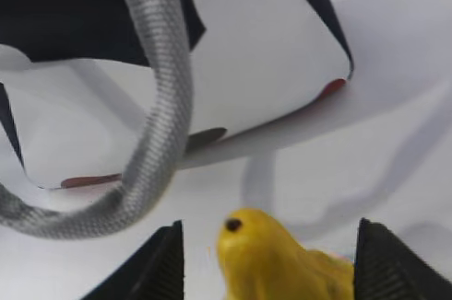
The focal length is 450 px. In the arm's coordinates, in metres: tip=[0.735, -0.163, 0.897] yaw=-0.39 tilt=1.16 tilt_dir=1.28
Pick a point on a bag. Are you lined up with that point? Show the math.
Bag: at (67, 75)
Going straight down, the gripper lands at: (285, 294)
Offset right in the image ≈ -0.101 m
Offset up in the image ≈ 0.120 m
Image right, in the arm's axes = (cos(yaw), sin(yaw)) = (cos(-0.39), sin(-0.39)) = (0.925, -0.380)
Image up, in the arm's axes = (-sin(yaw), cos(yaw)) = (0.380, 0.925)
Move = offset right × image right + offset up × image up = -0.101 × (0.925, -0.380) + 0.120 × (0.380, 0.925) = (-0.048, 0.149) m
Target = tip + move = (0.735, -0.163) + (-0.048, 0.149) = (0.687, -0.014) m
Distance to move = √((-0.048)² + 0.149²) = 0.157 m
Lined up (within 0.02 m)? 0.157 ≥ 0.02, so no
